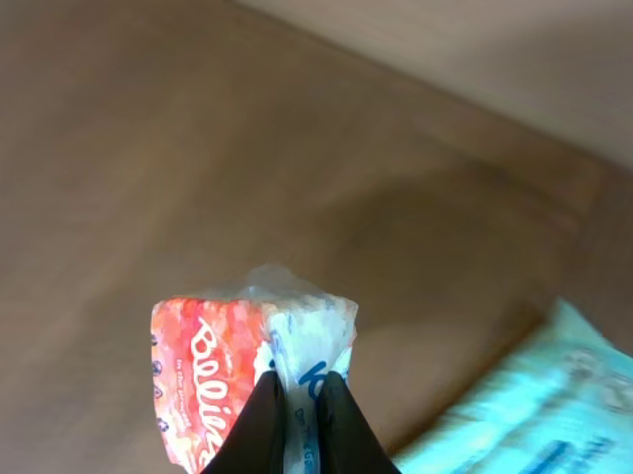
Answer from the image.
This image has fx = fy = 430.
What is the true 3D distance from point (215, 435) to point (170, 161)?
Answer: Roughly 18.1 cm.
I'd like to know which is nearer the camera: point (57, 94) or point (215, 435).
Answer: It looks like point (215, 435) is nearer.
Which is nearer to us in this shot, point (166, 87) or point (91, 441)?
Answer: The nearer one is point (91, 441).
Give me the range from the camera to point (123, 153).
Answer: 25.3 cm from the camera.
